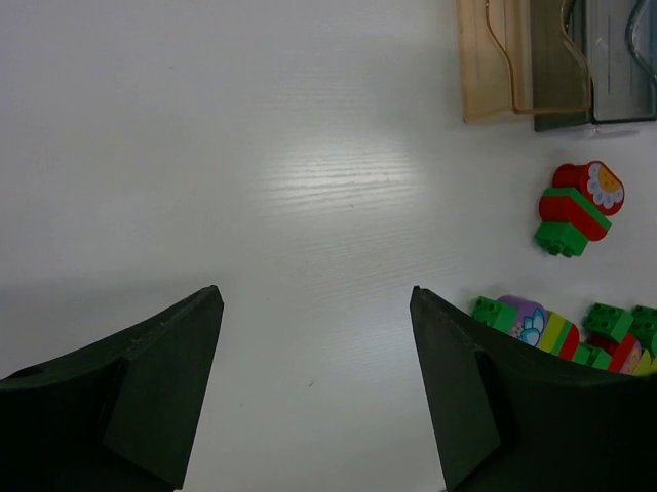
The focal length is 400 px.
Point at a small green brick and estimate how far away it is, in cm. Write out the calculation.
Location: (559, 238)
Opposite edges: (560, 253), (562, 222)
Size in pixels = √((562 - 560)² + (253 - 222)²) = 31 px
Actual size ≈ 3.0 cm
Depth = focal length · actual size / size in pixels = 400 · 3.0 / 31 = 38.7 cm
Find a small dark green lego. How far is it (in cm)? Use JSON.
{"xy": [496, 315], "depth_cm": 35.5}
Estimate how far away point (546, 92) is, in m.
0.361
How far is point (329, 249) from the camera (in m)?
0.328
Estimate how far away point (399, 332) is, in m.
0.357
